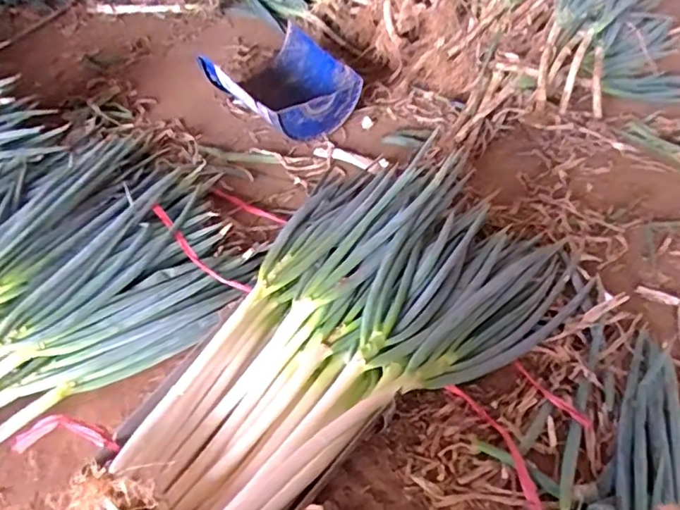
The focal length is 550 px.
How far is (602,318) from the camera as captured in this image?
1.04m

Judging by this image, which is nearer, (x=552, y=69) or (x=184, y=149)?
(x=184, y=149)

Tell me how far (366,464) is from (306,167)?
80.5cm

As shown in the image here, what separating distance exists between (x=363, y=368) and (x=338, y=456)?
0.14 metres

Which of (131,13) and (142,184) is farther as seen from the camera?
(131,13)

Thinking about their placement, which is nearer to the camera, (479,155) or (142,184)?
(142,184)

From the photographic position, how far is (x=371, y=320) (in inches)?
35.11

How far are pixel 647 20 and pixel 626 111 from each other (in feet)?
2.09

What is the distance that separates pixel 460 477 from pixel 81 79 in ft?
5.99

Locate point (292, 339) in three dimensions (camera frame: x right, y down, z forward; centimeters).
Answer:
(-7.7, 13.7, 90.2)

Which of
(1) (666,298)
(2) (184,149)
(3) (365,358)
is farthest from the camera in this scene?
(2) (184,149)

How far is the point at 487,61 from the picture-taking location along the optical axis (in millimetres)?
1673

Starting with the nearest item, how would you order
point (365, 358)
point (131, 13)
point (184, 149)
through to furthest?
1. point (365, 358)
2. point (184, 149)
3. point (131, 13)

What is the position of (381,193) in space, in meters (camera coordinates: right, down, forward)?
(0.080, -0.119, 1.072)

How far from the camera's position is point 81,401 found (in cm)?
97.3

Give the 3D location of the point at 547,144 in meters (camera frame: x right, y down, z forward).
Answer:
(0.572, -0.307, 1.531)

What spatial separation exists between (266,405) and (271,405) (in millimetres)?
12

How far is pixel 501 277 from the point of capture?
3.360 ft

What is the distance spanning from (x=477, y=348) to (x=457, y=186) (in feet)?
1.07

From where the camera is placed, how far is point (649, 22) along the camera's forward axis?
6.669ft

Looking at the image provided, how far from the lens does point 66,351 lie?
96.1cm

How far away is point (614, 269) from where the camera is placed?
1.17 meters

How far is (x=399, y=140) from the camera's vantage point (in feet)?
5.08
